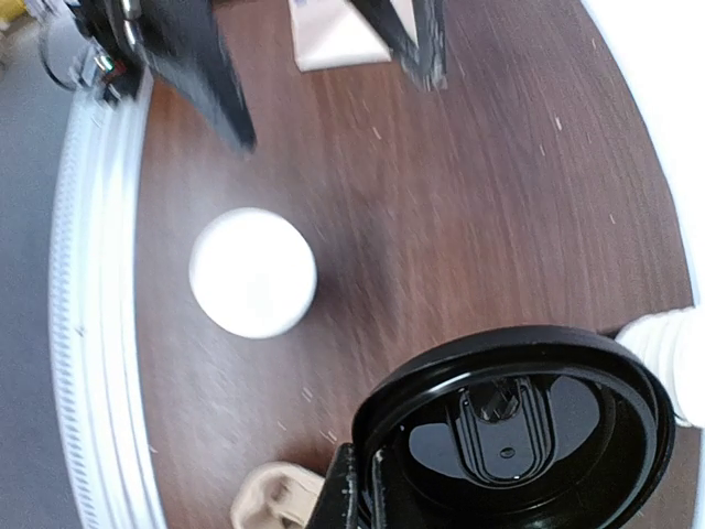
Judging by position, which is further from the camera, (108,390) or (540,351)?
(108,390)

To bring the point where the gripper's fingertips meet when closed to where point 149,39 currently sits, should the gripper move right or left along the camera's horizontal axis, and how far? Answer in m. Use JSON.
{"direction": "left", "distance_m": 0.073}

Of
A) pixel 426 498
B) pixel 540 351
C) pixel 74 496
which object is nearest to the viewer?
pixel 540 351

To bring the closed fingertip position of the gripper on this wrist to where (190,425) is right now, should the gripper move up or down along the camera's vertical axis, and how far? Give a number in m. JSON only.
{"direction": "down", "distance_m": 0.114}

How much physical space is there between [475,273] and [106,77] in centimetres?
54.7

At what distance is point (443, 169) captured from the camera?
391 mm

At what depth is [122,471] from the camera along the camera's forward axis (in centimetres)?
31.6

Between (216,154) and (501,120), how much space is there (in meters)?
0.337

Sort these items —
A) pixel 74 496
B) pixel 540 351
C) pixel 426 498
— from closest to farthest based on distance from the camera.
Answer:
pixel 540 351, pixel 426 498, pixel 74 496

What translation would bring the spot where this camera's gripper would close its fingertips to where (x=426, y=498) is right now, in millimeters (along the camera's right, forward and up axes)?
(20, 10, -21)

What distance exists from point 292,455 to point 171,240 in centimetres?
25.7

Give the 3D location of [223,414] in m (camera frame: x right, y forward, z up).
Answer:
(-0.135, 0.336, -0.153)

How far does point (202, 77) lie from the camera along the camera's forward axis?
92 mm

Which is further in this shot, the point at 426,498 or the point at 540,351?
the point at 426,498

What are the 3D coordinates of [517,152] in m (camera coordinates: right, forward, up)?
(0.186, 0.398, 0.128)

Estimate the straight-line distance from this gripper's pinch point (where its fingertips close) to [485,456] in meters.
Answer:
0.036

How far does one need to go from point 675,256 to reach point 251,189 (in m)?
0.547

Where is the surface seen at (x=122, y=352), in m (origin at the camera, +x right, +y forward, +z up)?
(-0.256, 0.344, -0.098)

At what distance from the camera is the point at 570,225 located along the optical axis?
1.253 feet

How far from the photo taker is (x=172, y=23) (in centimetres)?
7.7

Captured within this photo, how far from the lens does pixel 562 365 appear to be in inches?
2.66

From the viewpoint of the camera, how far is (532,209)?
0.385 meters

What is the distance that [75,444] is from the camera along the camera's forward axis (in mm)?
317

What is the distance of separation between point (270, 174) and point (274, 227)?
146mm

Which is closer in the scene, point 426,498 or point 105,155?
point 426,498

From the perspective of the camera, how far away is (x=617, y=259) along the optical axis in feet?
1.231

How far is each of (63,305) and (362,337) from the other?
35.8 centimetres
